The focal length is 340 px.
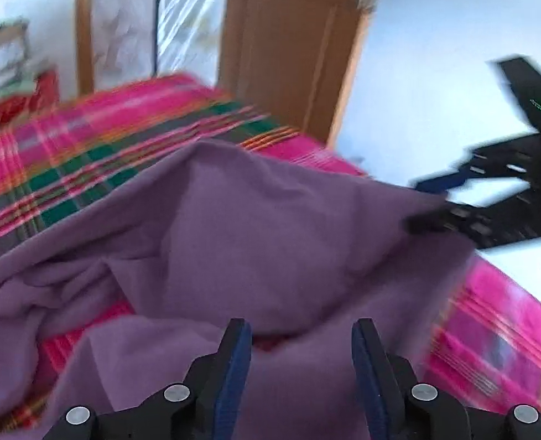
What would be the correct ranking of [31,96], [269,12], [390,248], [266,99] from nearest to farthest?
[390,248] → [31,96] → [269,12] → [266,99]

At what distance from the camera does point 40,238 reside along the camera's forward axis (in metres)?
0.198

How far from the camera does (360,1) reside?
2.912ft

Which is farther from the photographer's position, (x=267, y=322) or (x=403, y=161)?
(x=403, y=161)

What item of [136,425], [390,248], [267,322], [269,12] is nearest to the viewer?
[136,425]

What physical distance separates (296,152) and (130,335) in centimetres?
31.1

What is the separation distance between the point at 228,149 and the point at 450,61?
112.7 centimetres

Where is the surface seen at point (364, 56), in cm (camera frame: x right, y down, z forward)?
(38.3, -69.9, 128.9)

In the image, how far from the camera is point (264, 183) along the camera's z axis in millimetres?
269

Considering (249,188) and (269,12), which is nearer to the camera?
(249,188)

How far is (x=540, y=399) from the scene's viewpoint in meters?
0.197

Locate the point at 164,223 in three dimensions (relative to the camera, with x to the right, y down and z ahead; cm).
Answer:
(-8.3, 0.2, 25.8)

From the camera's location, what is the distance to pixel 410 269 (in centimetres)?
23.2

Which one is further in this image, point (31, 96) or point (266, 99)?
point (266, 99)

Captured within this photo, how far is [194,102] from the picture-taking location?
503 millimetres

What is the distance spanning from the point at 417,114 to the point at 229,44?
1085mm

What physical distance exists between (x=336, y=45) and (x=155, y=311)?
1096 millimetres

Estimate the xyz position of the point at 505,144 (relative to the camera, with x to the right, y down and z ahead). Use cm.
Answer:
(20.9, -7.2, 24.9)

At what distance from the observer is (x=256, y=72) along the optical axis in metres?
1.537

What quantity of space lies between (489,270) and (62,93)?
1515mm

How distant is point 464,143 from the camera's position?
1100 millimetres

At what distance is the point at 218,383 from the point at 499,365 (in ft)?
0.877

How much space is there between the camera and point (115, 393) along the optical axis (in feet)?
0.468
